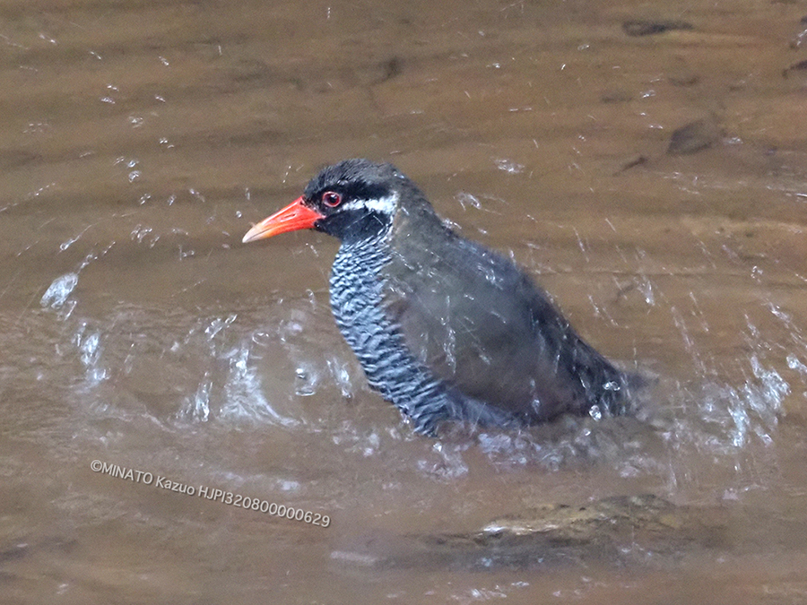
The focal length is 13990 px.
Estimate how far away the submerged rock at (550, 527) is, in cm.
790.8
